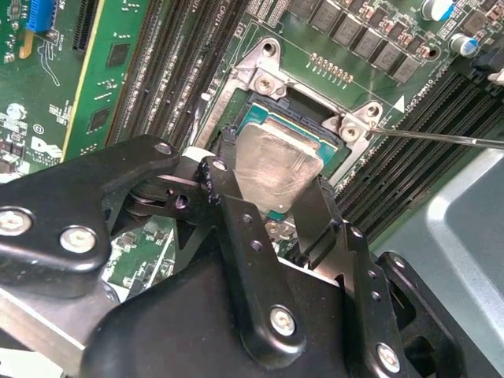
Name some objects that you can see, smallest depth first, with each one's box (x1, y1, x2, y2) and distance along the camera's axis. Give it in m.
gray metal panel: [0, 285, 117, 376], 0.053 m
thin metal rod: [369, 128, 504, 150], 0.101 m
black RAM slot: [72, 0, 98, 54], 0.117 m
blue connector: [27, 0, 56, 32], 0.119 m
cylindrical capacitor: [450, 33, 479, 57], 0.122 m
black RAM slot: [128, 0, 190, 138], 0.124 m
black RAM slot: [107, 0, 163, 145], 0.126 m
black RAM slot: [170, 1, 248, 147], 0.129 m
black RAM slot: [148, 0, 221, 138], 0.129 m
green motherboard: [0, 0, 504, 299], 0.140 m
gray metal panel: [375, 150, 504, 375], 0.154 m
black RAM slot: [336, 65, 504, 241], 0.164 m

